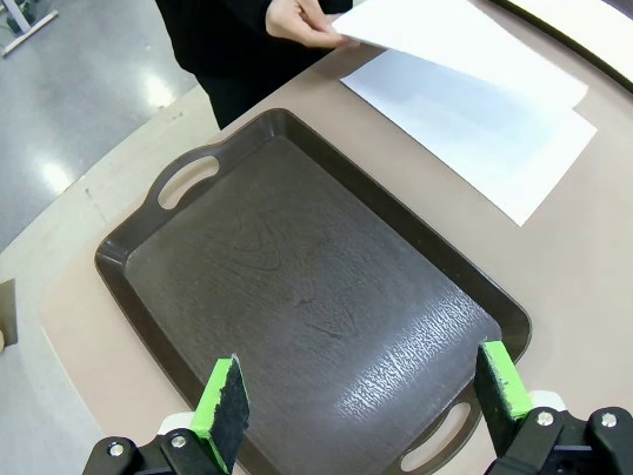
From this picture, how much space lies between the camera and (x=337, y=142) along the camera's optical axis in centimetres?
47.8

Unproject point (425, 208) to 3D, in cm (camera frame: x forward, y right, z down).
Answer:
(43.5, 11.4, -3.1)

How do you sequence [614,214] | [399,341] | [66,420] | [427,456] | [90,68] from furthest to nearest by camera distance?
[90,68] > [66,420] > [614,214] > [399,341] > [427,456]

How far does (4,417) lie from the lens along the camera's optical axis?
125.2 cm

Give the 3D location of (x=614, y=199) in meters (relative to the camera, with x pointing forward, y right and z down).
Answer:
(0.422, 0.357, -0.048)

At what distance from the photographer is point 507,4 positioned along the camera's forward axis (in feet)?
1.812

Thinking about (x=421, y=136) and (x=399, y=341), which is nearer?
(x=399, y=341)

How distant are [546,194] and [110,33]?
2.451m

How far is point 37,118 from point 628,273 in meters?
2.423

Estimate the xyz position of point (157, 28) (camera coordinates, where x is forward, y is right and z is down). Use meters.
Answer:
(1.993, -0.871, -1.118)

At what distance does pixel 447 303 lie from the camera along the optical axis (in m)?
0.382

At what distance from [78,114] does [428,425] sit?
2.082m

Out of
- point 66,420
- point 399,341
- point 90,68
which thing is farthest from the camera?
point 90,68

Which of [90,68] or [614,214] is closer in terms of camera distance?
[614,214]

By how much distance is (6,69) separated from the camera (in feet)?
6.860

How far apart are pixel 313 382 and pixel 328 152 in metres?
0.240

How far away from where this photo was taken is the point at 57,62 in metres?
2.017

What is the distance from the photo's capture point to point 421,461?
0.326m

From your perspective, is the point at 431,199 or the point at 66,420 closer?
the point at 431,199

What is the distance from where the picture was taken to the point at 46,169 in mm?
1683

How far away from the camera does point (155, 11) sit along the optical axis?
2.073 meters

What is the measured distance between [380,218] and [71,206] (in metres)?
1.600

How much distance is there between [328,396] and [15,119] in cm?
238.5
